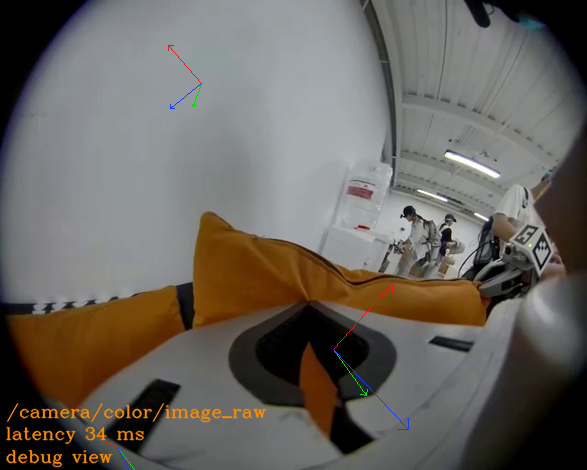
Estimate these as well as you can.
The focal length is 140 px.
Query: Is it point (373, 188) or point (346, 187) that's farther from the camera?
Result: Given point (373, 188) and point (346, 187), the farther one from the lens is point (346, 187).
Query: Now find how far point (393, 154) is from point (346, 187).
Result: Straight-line distance, point (346, 187) to point (393, 154): 277.4 centimeters.
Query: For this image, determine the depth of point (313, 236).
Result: Point (313, 236) lies at roughly 83.5 centimeters from the camera.
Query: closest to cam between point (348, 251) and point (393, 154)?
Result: Depth-wise, of point (348, 251) and point (393, 154), the nearer is point (348, 251).
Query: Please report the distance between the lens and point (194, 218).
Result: The camera is separated from point (194, 218) by 29.6 centimeters.
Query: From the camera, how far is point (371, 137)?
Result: Seen from the camera, point (371, 137) lies at a depth of 114.1 centimeters.
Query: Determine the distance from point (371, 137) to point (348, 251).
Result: Measured in 3D, the distance from point (371, 137) to point (348, 251) is 118.9 centimeters.
